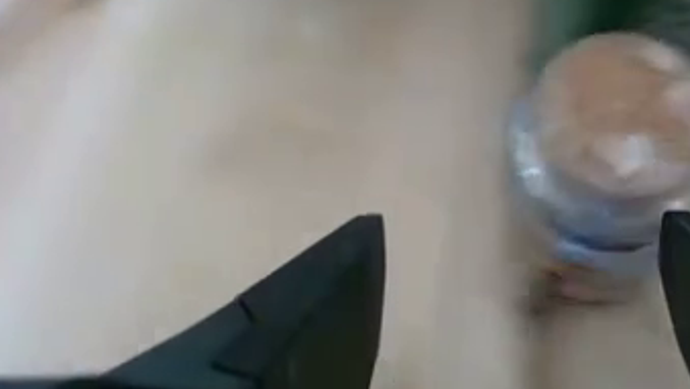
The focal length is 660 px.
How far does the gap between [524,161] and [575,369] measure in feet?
0.19

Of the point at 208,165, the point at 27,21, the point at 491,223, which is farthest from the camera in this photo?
the point at 27,21

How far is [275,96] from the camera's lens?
18.6 cm

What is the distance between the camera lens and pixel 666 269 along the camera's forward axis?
0.322 ft

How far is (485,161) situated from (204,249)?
7.4 centimetres

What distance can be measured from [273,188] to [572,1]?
9.1cm

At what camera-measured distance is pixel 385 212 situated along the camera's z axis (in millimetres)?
168

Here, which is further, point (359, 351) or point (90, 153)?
point (90, 153)

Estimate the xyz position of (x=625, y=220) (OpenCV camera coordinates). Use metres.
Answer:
(0.050, 0.005, 0.112)

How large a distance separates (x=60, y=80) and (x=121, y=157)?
0.03m

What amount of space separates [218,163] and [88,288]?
0.04 meters

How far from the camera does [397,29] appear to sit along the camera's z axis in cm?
18.7

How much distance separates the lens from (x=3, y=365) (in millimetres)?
173

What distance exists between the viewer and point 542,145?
0.11m

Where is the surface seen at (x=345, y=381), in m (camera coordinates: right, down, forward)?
(0.000, 0.023, 0.087)

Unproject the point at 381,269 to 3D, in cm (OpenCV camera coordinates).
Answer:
(0.6, 1.2, 10.6)

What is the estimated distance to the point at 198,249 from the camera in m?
0.17

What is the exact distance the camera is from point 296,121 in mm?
182

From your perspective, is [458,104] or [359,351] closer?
[359,351]

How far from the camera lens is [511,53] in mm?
178

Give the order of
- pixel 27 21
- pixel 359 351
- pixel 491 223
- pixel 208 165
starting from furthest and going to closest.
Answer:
1. pixel 27 21
2. pixel 208 165
3. pixel 491 223
4. pixel 359 351

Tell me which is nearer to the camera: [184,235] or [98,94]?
[184,235]
